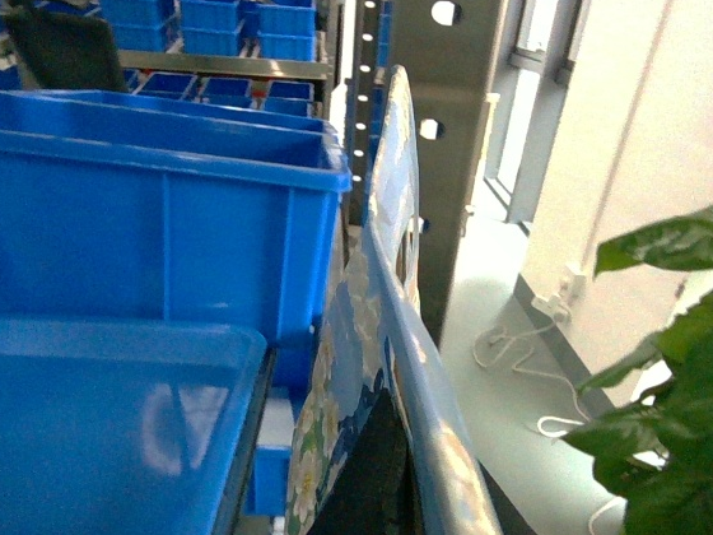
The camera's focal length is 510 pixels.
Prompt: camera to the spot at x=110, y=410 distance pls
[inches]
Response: 14.5 inches from the camera.

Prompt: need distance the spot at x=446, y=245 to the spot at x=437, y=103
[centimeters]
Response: I get 7.9 centimeters.

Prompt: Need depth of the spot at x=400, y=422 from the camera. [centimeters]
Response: Maybe 8.2 centimeters.

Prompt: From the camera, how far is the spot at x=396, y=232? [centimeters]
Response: 12.6 centimeters from the camera.

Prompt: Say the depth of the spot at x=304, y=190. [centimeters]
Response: 41.8 centimeters from the camera.

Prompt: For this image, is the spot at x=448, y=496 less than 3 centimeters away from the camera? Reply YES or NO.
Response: NO

